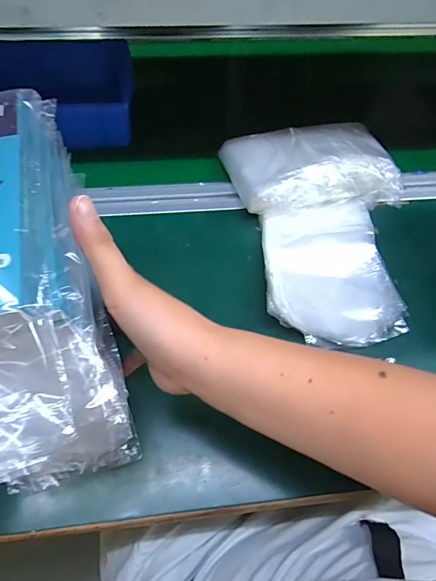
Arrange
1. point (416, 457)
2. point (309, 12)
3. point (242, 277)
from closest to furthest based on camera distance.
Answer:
point (416, 457), point (242, 277), point (309, 12)

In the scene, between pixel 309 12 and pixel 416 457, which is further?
pixel 309 12

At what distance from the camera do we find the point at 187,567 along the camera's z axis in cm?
37.4

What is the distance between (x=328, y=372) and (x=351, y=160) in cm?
27.8

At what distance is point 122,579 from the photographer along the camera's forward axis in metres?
0.39

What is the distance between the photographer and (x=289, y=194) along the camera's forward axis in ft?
1.38

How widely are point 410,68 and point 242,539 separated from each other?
1.02 metres

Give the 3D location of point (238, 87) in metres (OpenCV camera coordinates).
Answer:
(0.048, -0.472, 0.927)

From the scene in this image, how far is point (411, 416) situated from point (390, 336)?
0.519ft

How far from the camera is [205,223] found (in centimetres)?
43.8

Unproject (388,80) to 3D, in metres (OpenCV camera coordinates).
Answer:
(0.418, -0.516, 0.978)

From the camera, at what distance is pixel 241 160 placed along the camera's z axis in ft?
1.48

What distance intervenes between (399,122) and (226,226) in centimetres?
84.1

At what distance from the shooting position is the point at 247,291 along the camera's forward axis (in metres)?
0.39

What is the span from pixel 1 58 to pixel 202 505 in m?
0.55

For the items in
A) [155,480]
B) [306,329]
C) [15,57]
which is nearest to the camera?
[155,480]

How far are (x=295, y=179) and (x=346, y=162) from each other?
0.06 meters

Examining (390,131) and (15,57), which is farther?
(390,131)

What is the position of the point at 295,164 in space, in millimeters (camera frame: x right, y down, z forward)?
(83, -135, 425)

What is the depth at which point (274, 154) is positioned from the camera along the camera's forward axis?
444 millimetres

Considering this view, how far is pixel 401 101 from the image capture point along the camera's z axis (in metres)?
0.99

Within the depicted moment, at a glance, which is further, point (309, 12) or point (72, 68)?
point (309, 12)

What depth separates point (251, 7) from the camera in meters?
0.65
